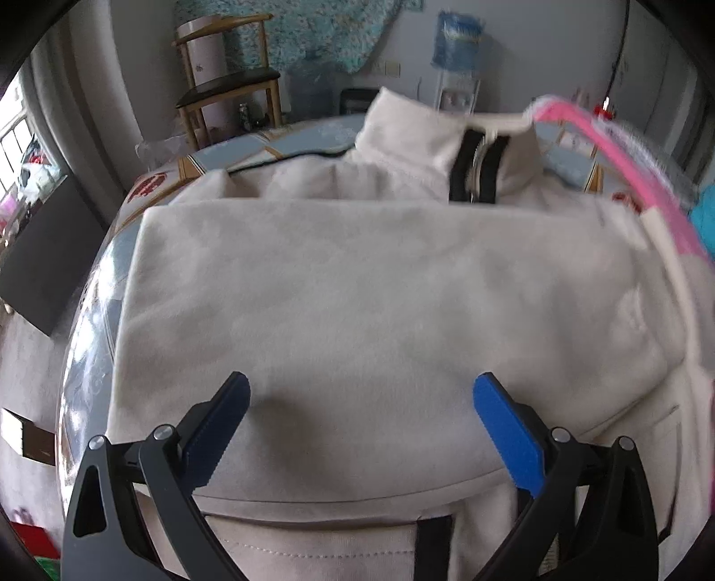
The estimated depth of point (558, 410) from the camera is 10.1 centimeters.
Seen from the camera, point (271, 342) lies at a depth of 12.4 centimeters.
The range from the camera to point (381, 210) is 16.9 centimeters.
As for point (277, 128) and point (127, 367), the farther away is point (277, 128).
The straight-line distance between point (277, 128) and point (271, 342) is 26.4 centimeters.
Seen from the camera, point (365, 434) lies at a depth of 10.7 centimeters.
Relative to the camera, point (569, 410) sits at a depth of 10.0 centimeters.
